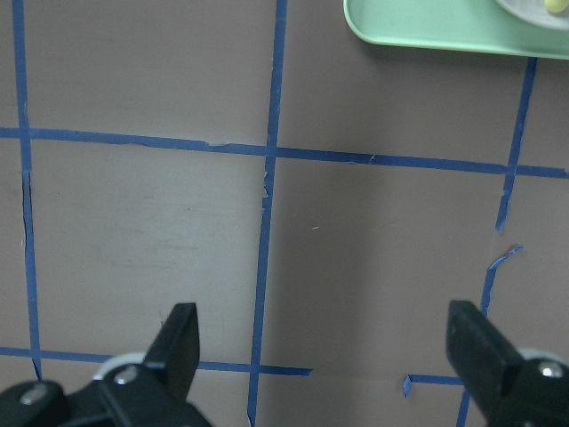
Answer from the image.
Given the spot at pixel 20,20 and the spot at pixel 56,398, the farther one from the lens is the spot at pixel 20,20.
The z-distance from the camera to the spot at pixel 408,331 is 44.5 cm.
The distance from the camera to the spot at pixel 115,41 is 37.9 cm.
